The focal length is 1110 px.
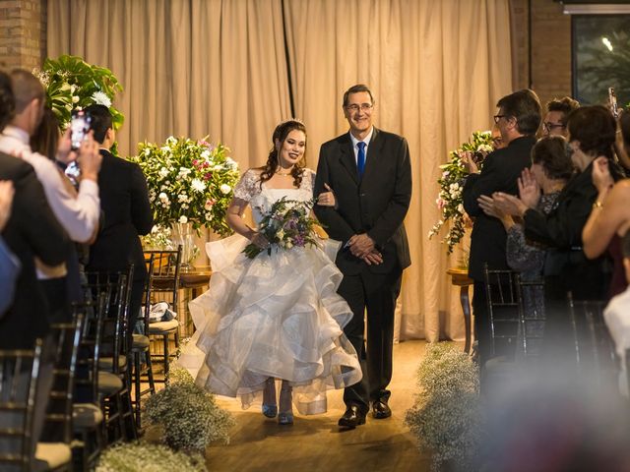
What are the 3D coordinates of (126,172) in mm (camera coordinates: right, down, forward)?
(-1005, -338, 5891)

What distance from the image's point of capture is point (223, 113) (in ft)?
32.9

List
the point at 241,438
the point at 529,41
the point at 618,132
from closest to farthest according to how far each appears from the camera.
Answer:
the point at 618,132 → the point at 241,438 → the point at 529,41

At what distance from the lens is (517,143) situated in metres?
5.73

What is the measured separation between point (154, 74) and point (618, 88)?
4202 millimetres

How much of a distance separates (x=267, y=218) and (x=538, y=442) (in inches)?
98.2

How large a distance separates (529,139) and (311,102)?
4.42 meters

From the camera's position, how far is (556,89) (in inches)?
389

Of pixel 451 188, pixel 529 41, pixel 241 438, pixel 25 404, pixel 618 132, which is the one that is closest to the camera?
pixel 25 404

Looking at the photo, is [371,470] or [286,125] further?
[286,125]

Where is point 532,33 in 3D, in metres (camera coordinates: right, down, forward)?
(1.95, -1.81, 9.91)

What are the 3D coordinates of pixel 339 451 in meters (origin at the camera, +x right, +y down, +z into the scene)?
(0.13, 1.16, 5.93)

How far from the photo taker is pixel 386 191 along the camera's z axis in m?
6.73

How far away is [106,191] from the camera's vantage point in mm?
5859

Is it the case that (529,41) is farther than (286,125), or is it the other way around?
(529,41)

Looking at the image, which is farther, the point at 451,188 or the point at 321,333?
the point at 451,188

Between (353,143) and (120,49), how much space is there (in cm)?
407

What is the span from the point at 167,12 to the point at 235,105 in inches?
41.8

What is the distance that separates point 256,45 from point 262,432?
4.59 meters

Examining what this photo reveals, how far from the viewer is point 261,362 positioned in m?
6.27

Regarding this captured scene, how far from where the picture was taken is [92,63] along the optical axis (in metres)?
10.1

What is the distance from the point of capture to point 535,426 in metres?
4.70

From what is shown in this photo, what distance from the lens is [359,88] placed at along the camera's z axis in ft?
21.9
